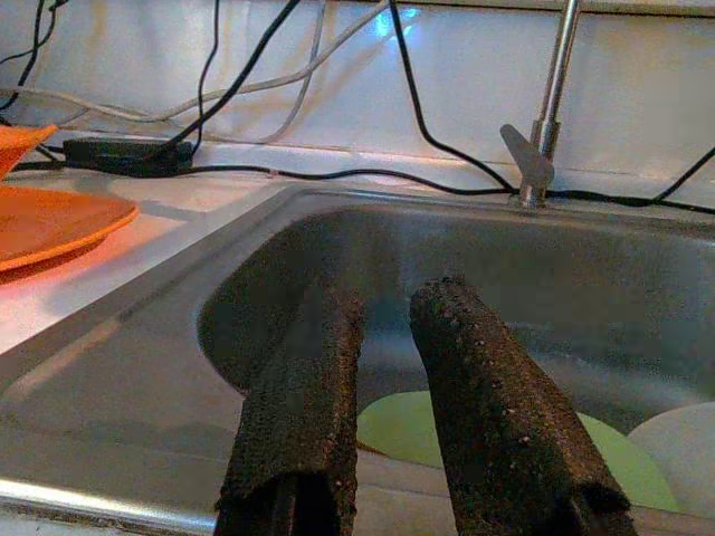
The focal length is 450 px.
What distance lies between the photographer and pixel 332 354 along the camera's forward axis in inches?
2.81

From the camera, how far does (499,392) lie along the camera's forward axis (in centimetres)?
6.6

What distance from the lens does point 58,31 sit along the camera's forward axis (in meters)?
0.543

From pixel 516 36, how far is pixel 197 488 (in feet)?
1.683

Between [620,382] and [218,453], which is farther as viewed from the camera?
[620,382]

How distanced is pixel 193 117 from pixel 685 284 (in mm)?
570

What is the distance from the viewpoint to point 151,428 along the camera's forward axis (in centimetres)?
12.8

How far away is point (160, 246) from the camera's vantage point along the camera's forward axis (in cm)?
28.9

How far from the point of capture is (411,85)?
0.465 meters

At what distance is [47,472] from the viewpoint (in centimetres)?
10.9

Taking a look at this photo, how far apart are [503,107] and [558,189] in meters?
0.116

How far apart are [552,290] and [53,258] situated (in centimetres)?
43.0

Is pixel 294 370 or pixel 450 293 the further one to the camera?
pixel 450 293

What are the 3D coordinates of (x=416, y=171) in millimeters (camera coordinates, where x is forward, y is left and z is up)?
(527, -68, 105)

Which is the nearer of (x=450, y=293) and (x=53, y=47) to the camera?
(x=450, y=293)

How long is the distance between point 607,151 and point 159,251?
1.604 ft

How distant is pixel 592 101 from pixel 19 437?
0.563 meters

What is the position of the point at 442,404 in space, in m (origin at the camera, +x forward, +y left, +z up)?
(0.082, -0.016, -0.027)

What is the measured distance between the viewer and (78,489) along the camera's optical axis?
0.345 feet

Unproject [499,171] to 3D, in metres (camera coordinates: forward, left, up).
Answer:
(0.512, -0.163, 0.102)

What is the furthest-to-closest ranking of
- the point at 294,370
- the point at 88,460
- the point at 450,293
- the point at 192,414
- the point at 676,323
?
the point at 676,323
the point at 192,414
the point at 88,460
the point at 450,293
the point at 294,370

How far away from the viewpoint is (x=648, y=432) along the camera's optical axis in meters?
0.373

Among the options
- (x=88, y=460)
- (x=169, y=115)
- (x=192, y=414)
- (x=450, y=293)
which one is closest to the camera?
(x=450, y=293)
